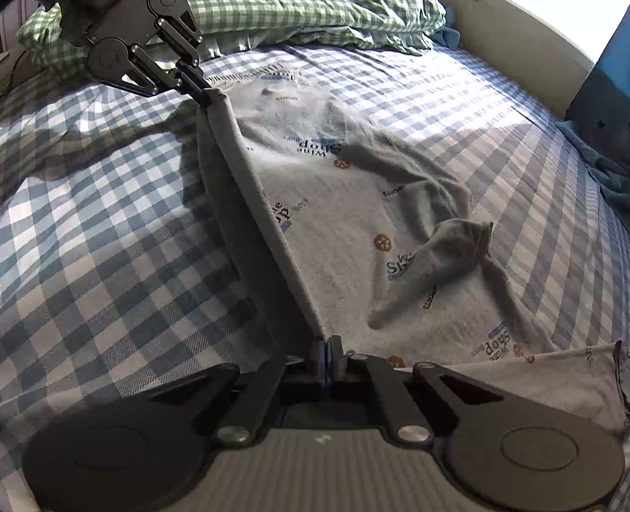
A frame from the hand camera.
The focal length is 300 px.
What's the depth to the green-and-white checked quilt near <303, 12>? 15.8 inches
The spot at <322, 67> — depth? 16.9 inches
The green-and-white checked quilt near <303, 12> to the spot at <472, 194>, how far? 16.0 inches
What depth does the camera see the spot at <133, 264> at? 7.6 inches
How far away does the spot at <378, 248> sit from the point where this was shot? 9.4 inches
